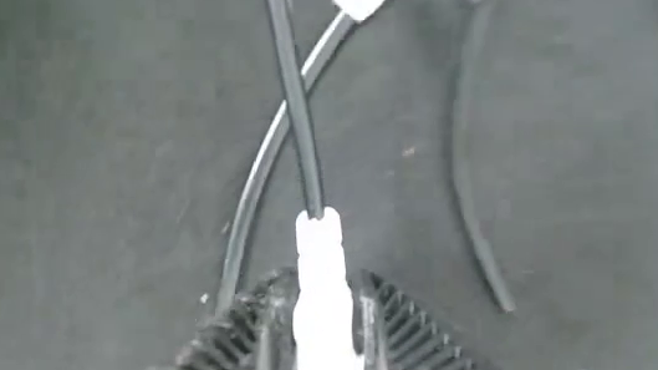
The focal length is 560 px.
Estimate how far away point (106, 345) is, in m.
0.17
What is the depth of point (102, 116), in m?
0.15
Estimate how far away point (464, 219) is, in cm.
17.4
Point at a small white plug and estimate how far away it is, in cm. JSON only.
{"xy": [321, 350], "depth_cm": 12.1}
